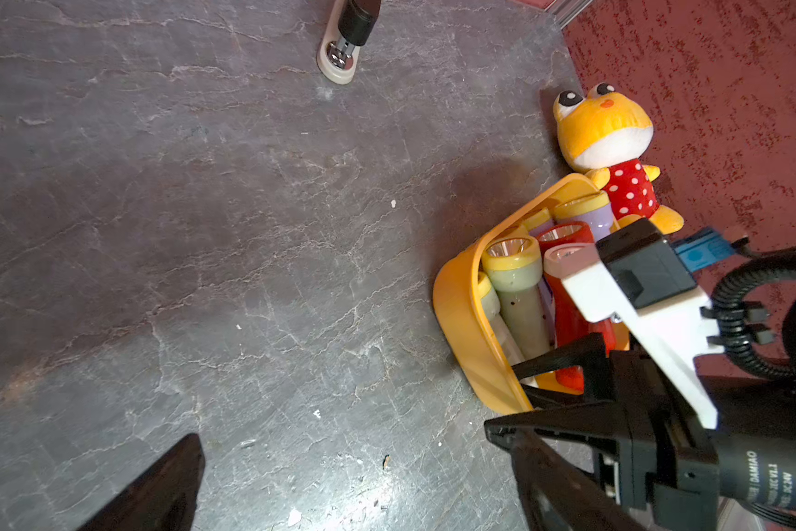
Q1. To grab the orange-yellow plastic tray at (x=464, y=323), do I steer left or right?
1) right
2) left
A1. 1

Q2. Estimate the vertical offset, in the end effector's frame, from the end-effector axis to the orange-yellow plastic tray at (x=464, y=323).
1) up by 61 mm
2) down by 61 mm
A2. 2

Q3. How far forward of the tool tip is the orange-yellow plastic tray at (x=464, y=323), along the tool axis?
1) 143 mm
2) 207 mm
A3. 1

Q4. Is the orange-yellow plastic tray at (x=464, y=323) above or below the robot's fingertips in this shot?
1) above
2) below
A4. 1

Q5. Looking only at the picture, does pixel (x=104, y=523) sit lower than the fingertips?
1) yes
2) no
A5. 1

